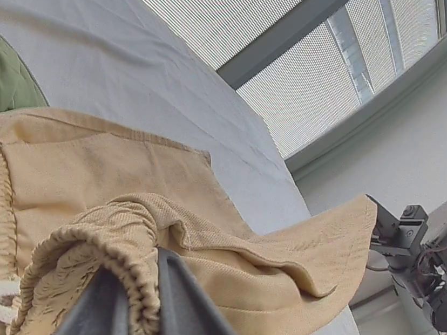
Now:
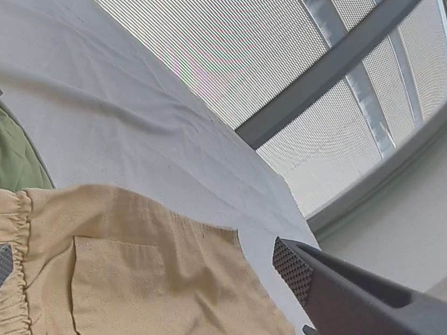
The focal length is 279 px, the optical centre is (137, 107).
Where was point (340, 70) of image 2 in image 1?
[322, 13]
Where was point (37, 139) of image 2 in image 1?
[28, 63]
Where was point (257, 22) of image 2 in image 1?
out of view
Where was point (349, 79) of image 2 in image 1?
[331, 24]
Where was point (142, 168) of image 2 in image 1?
[124, 93]
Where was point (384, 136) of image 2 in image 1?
[362, 83]
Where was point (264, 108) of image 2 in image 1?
[245, 49]
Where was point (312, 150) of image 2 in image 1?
[291, 91]
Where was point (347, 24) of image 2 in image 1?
out of view
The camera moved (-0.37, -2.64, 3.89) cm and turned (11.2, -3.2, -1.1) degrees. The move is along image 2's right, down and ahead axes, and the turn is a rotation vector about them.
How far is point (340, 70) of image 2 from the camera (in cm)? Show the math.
In image 1: (322, 13)
Lens distortion: too large to triangulate
Estimated depth ≈ 122.3 cm
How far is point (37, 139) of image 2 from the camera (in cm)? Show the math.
In image 1: (28, 63)
Lens distortion: too large to triangulate
Estimated depth ≈ 29.7 cm
